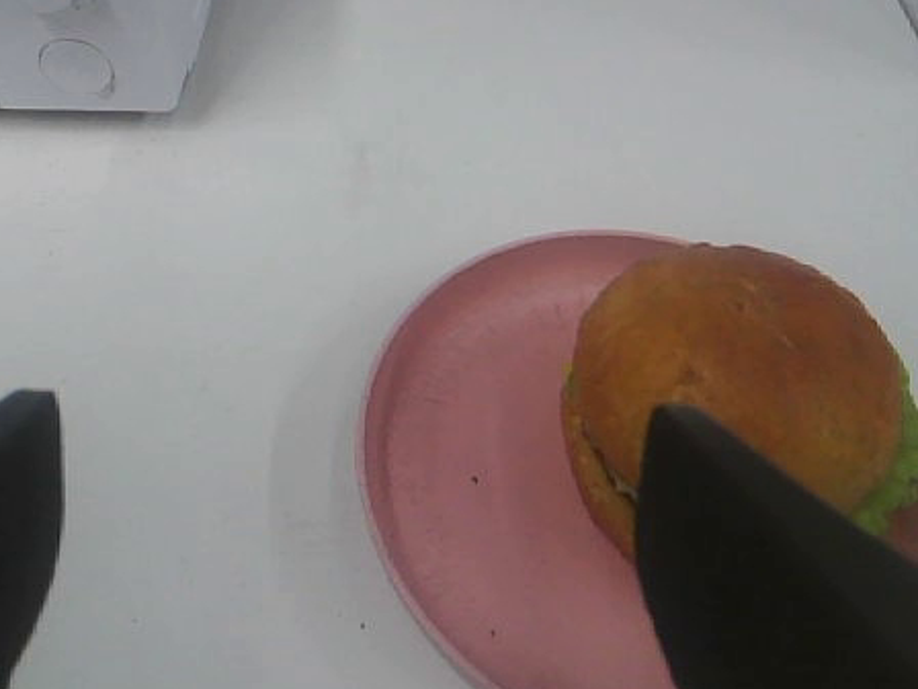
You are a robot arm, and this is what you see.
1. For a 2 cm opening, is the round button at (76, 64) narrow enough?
nope
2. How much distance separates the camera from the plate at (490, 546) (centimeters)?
The distance between the lens and the plate at (490, 546) is 37.3 cm.
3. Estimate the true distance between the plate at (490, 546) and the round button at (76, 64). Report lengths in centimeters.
Taking depth into account, the plate at (490, 546) and the round button at (76, 64) are 29.5 cm apart.
